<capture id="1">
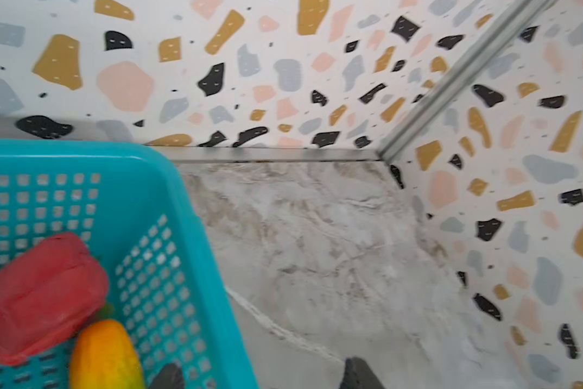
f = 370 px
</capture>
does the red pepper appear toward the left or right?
left
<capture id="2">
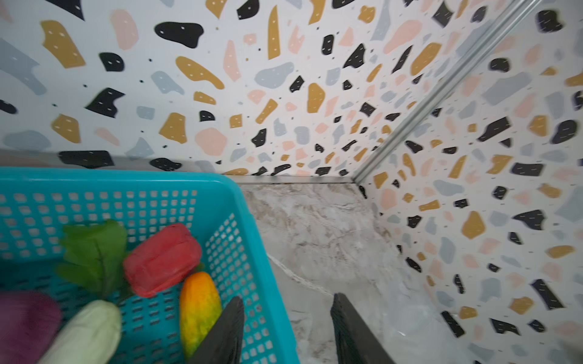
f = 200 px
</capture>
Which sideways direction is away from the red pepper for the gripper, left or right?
right
